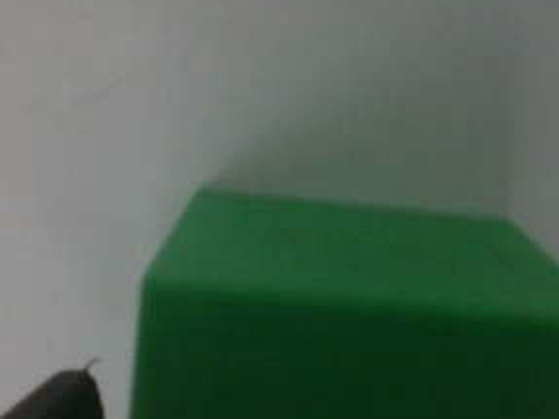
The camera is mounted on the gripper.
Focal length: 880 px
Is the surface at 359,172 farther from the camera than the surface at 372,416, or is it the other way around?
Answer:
The surface at 359,172, I'd say.
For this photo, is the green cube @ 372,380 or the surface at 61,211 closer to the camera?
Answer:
Pretty sure it's the green cube @ 372,380.
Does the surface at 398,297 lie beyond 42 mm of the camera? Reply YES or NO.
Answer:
YES
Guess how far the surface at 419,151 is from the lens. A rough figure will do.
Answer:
139 mm from the camera.
